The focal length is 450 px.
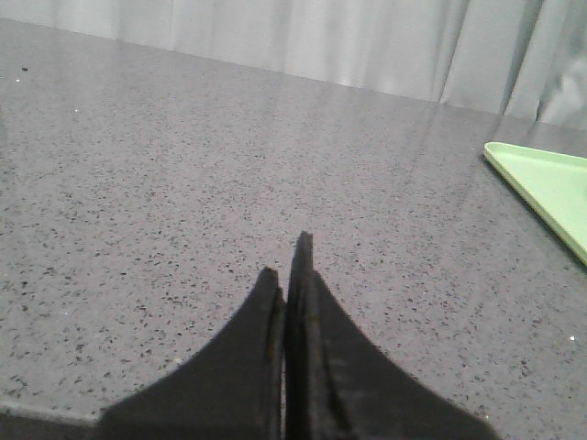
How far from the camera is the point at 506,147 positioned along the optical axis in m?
0.520

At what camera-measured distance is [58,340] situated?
0.182m

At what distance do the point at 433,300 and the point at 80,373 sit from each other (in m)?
0.177

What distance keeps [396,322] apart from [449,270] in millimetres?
71

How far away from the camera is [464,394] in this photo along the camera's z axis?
19.4cm

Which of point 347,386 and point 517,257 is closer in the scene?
point 347,386

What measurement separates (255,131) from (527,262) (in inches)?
10.56

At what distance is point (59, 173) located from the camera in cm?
30.3

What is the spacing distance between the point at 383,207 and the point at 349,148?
12.6cm

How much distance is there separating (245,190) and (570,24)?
0.638 m

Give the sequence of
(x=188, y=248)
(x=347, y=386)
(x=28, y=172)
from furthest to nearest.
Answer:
(x=28, y=172), (x=188, y=248), (x=347, y=386)

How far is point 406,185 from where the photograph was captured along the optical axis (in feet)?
1.291

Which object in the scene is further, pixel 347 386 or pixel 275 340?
pixel 275 340

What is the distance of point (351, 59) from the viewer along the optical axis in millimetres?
715

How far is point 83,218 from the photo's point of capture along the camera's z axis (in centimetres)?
26.1

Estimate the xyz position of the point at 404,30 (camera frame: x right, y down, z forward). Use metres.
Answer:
(0.168, -0.258, 0.691)

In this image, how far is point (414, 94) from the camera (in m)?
0.735

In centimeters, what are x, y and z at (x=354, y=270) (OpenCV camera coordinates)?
(3.5, 4.2, 26.2)

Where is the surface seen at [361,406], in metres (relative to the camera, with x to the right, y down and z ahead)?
(0.009, 0.029, 0.062)

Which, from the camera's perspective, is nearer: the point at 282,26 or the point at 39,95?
the point at 39,95

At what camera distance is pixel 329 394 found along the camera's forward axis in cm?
6.8

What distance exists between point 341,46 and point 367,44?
0.130 feet

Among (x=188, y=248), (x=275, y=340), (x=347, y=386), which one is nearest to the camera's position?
(x=347, y=386)
